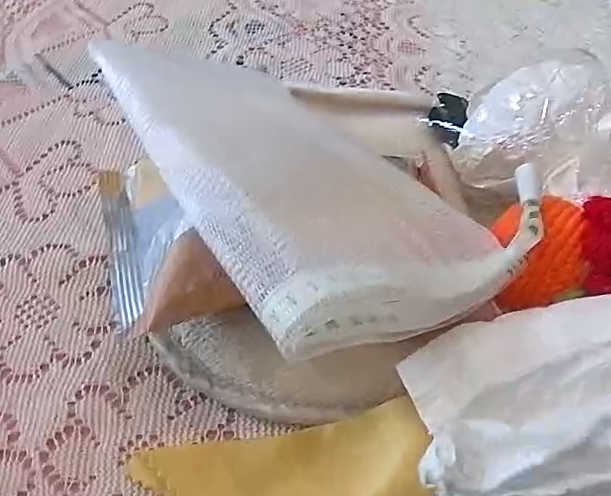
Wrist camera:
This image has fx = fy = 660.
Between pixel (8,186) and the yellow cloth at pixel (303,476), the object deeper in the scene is pixel (8,186).
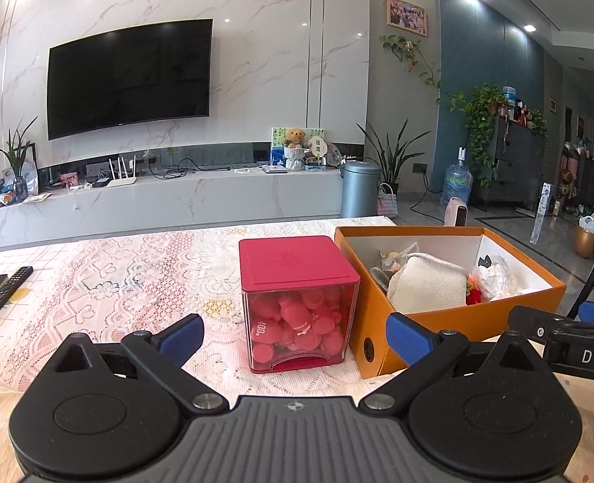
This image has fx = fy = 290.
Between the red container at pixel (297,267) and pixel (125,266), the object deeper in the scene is pixel (125,266).
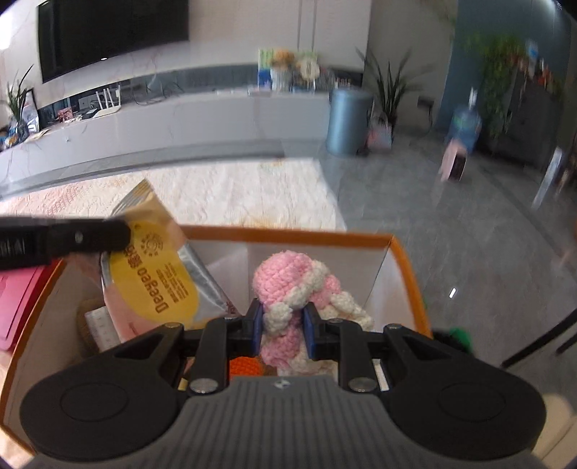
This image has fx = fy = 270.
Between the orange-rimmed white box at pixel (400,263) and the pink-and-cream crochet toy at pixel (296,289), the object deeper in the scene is the orange-rimmed white box.
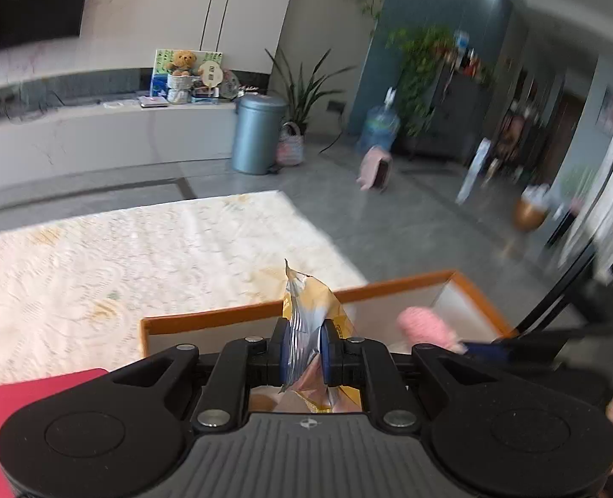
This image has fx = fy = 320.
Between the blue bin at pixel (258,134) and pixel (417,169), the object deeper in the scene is pixel (417,169).
